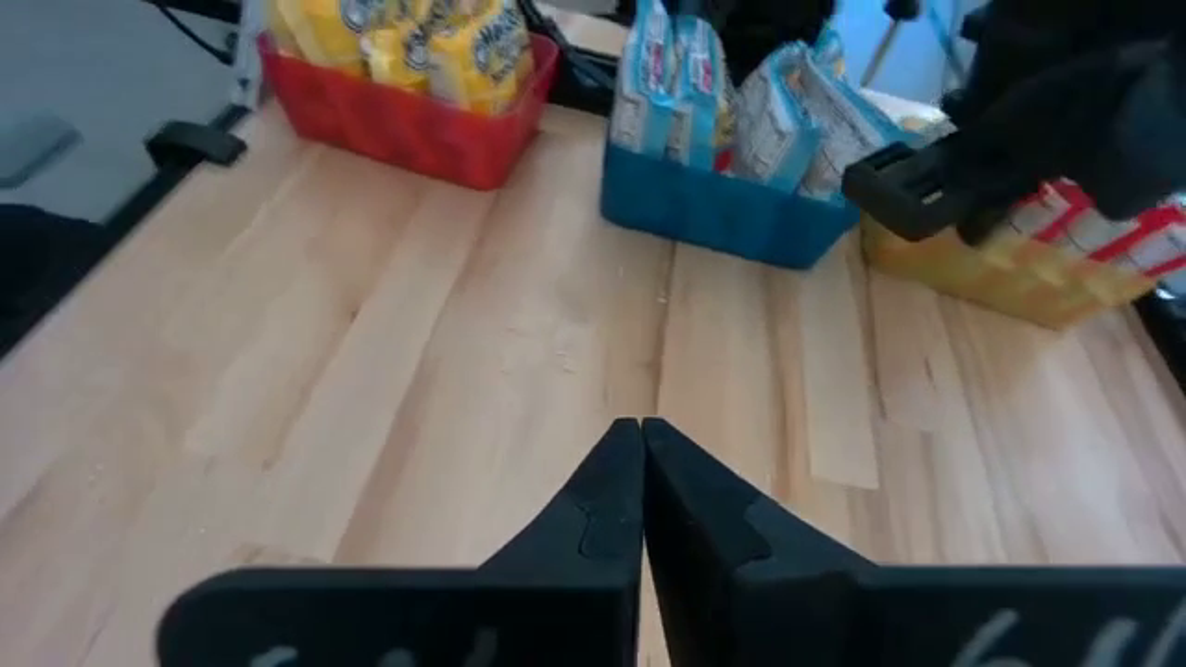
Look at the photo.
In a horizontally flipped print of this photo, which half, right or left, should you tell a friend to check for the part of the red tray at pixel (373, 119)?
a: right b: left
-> a: right
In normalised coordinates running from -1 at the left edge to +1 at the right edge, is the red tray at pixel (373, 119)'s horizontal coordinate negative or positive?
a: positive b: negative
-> b: negative
